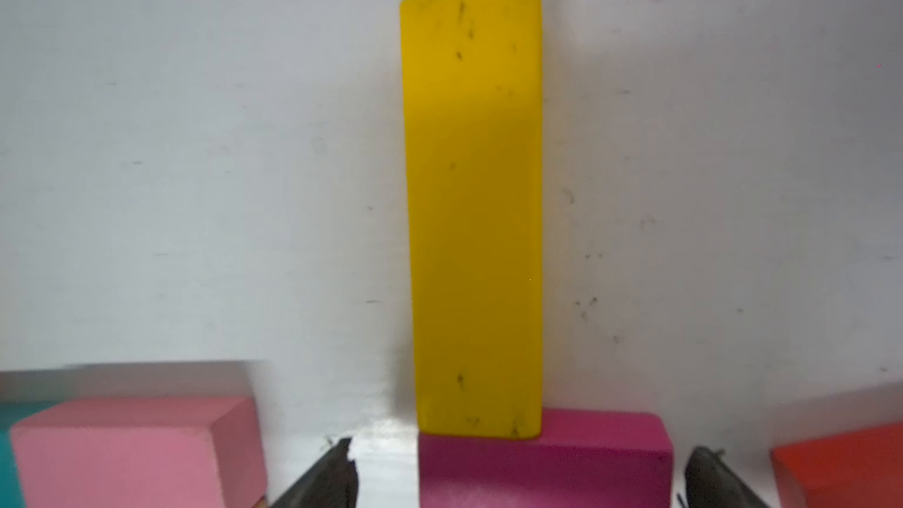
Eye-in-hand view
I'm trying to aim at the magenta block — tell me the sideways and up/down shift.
Right: 0.004 m and down: 0.006 m.
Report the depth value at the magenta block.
Roughly 0.096 m.
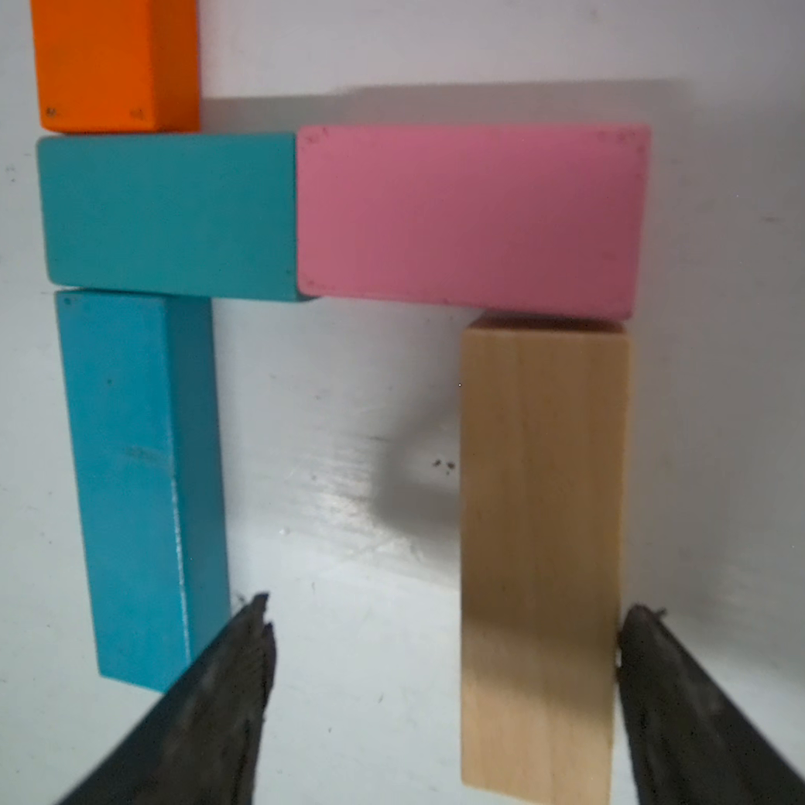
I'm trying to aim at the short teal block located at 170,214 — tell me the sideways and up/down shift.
Left: 0.056 m and up: 0.063 m.
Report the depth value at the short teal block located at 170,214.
Roughly 0.101 m.
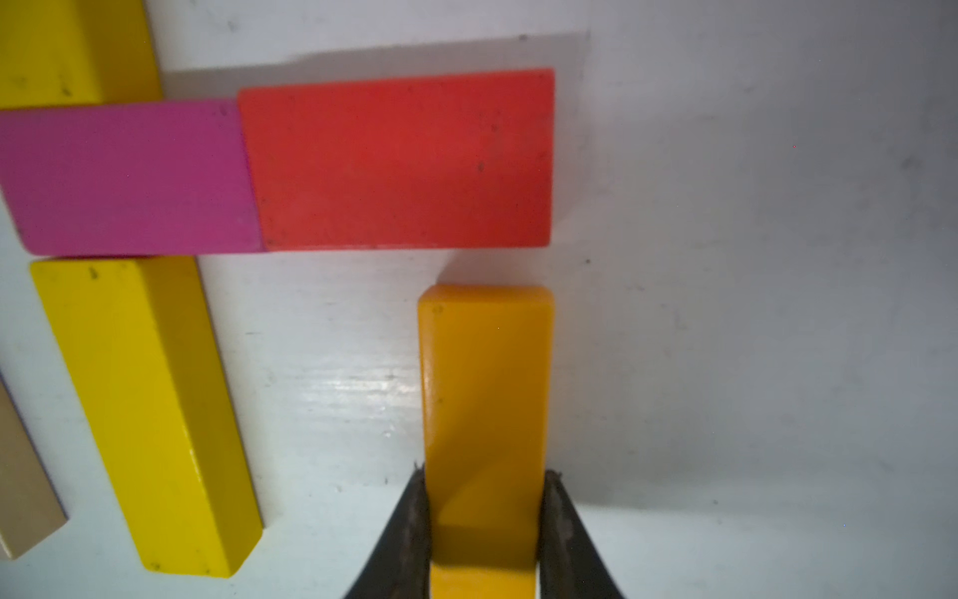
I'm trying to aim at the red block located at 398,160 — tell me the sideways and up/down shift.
Left: 0.020 m and up: 0.081 m.
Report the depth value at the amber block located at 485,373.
Roughly 0.073 m.
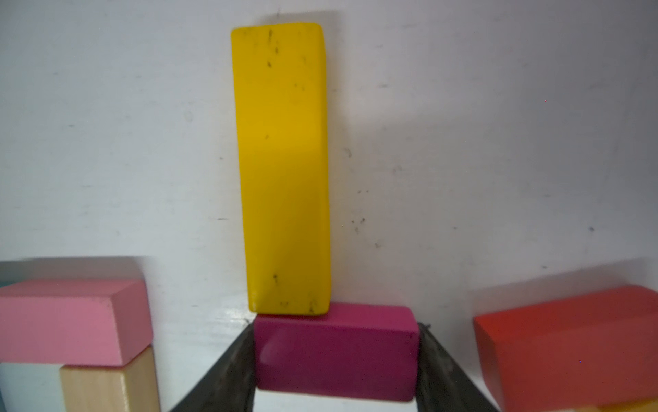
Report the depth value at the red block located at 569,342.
Roughly 0.077 m.
